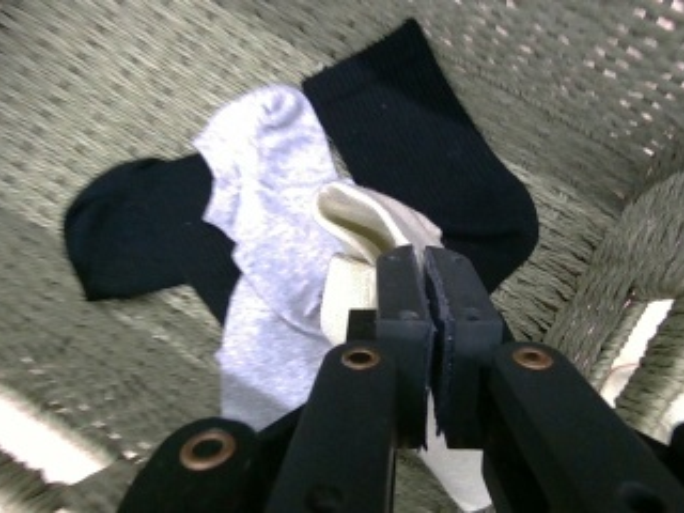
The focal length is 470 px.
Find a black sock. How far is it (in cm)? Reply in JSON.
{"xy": [405, 135], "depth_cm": 25.7}
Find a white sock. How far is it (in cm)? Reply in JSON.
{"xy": [259, 144], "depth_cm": 24.5}
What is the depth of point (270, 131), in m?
0.247
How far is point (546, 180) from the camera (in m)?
0.258
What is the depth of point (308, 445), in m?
0.055
